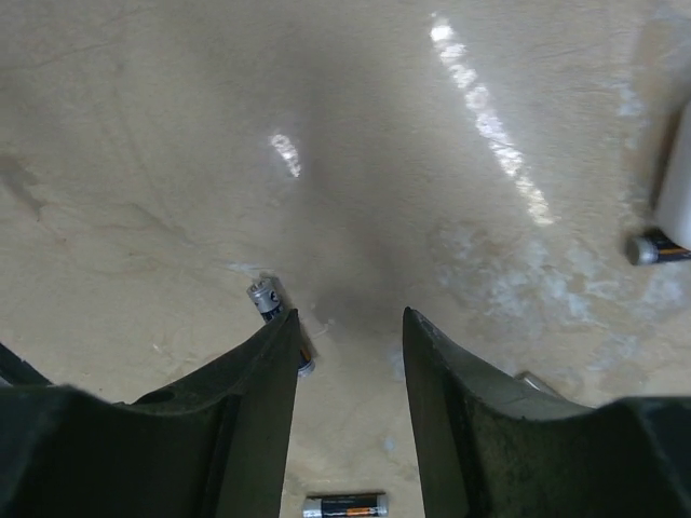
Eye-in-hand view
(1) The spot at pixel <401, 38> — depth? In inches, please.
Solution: 4.9 in
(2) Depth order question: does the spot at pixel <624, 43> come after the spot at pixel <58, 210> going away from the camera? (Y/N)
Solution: N
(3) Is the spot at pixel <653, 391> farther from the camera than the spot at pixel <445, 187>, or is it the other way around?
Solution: the spot at pixel <653, 391>
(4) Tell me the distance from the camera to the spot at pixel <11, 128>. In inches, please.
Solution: 5.6 in
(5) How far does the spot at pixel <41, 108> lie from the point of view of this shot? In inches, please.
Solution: 5.5 in
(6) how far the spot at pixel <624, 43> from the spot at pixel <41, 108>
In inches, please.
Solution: 7.2 in
